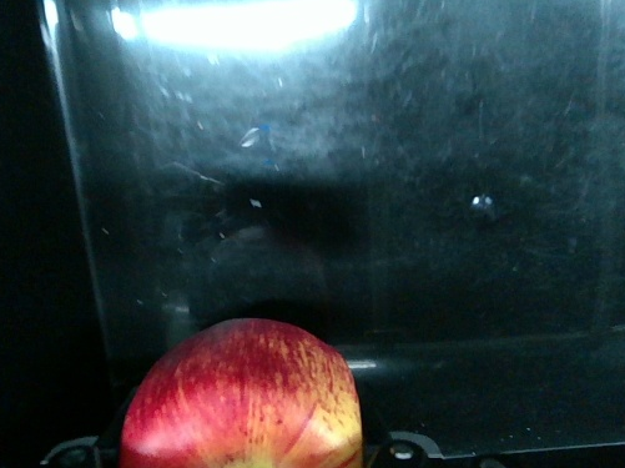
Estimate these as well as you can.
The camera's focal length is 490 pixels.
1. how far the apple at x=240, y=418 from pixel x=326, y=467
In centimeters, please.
2.4
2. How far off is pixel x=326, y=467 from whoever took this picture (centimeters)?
11.9
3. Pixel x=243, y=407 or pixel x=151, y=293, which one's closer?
pixel x=243, y=407
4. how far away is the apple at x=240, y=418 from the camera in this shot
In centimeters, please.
11.9
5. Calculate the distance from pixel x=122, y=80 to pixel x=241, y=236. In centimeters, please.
6.8
